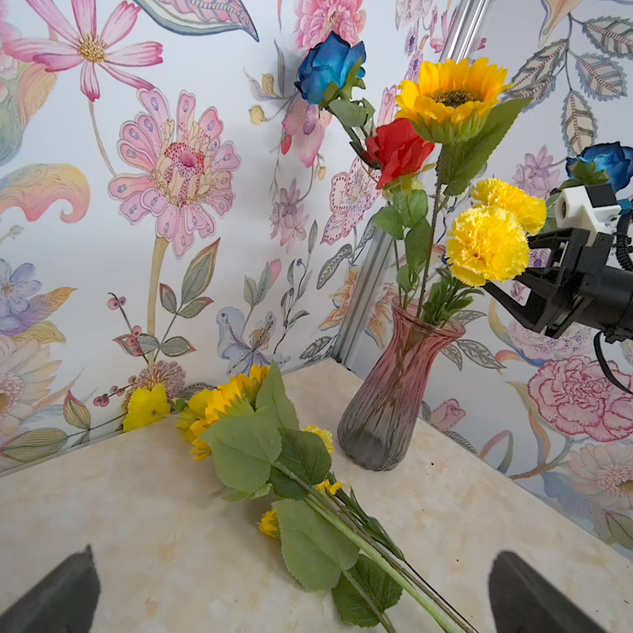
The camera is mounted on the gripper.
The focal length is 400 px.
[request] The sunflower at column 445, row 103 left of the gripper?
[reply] Nope.
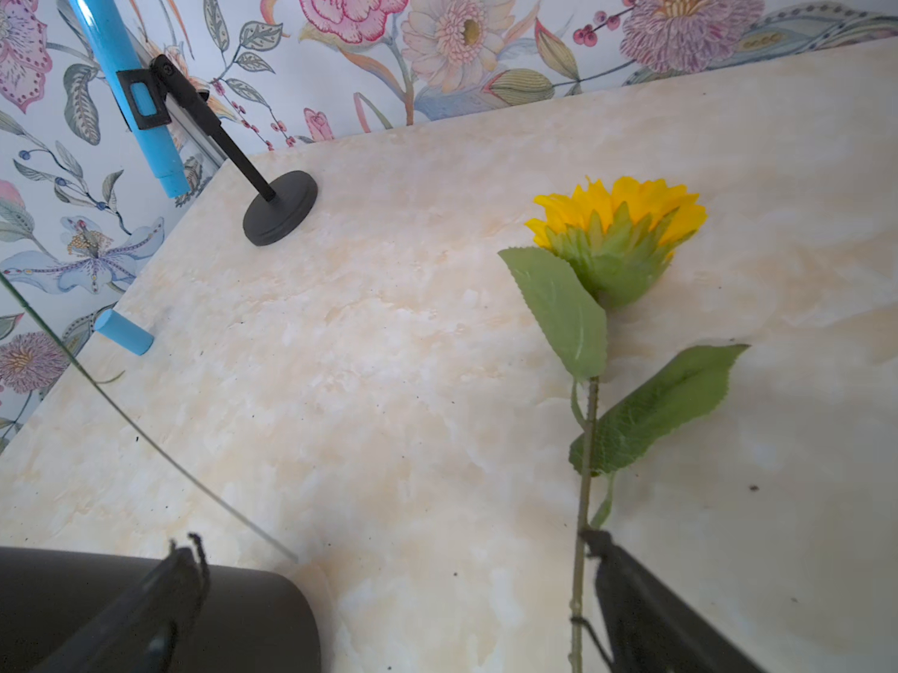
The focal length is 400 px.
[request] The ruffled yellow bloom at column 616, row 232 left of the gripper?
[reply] Nope.
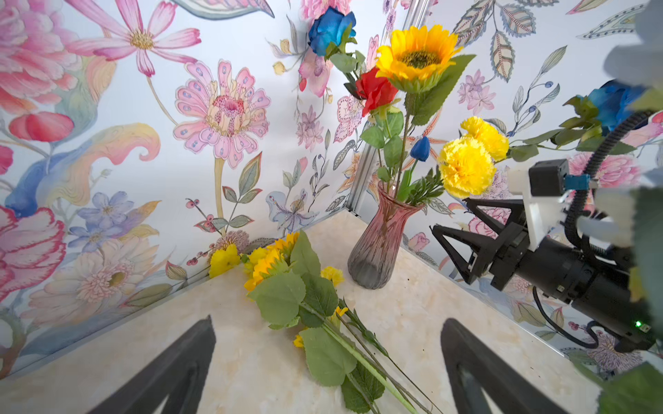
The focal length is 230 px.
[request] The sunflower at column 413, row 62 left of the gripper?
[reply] Nope.
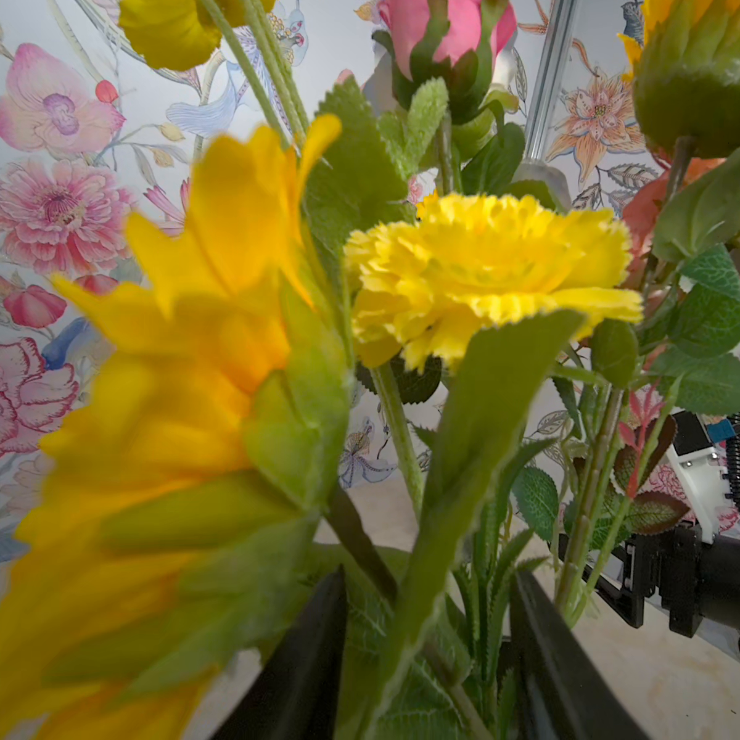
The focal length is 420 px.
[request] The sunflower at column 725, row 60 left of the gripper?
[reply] Nope.
